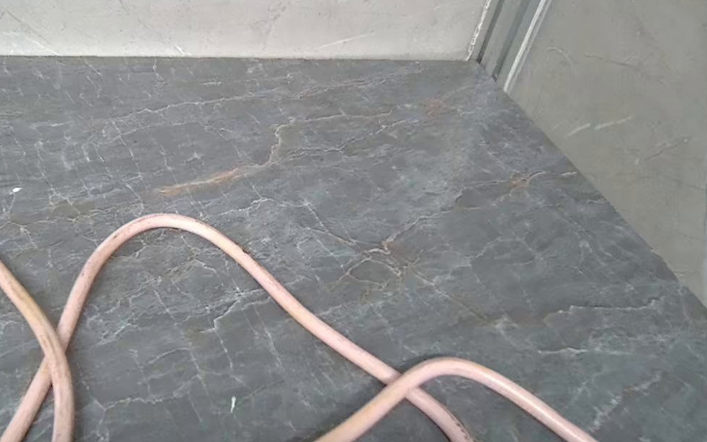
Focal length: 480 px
### Estimate the distance between the camera and the point at (186, 144).
The depth is 30.9 cm.

### Of the point at (206, 141) and the point at (278, 47), which sits deeper in the scene?
the point at (278, 47)

### Which sits further from the lens, the point at (106, 76) or the point at (202, 46)?
It would be the point at (202, 46).

